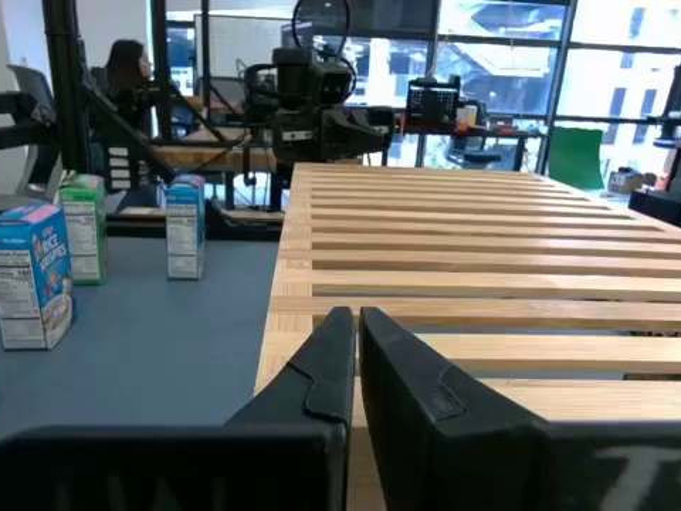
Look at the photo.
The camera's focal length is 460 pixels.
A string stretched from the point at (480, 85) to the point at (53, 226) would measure 185.9 inches.
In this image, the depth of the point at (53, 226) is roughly 16.7 inches.
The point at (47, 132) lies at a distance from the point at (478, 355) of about 32.4 inches.
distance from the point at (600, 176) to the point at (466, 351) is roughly 205.6 inches
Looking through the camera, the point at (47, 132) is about 28.9 inches away.
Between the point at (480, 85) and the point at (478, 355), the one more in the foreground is the point at (478, 355).
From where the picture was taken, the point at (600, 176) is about 183.1 inches away.
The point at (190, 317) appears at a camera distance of 19.4 inches.
